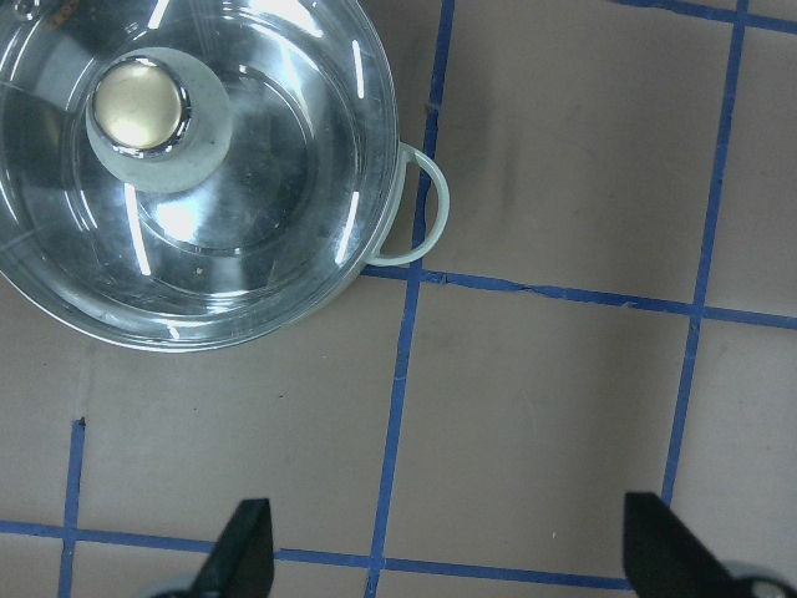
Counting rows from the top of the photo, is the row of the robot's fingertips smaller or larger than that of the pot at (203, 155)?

larger

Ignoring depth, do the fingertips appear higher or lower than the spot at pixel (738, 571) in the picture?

higher

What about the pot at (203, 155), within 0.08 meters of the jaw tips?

no

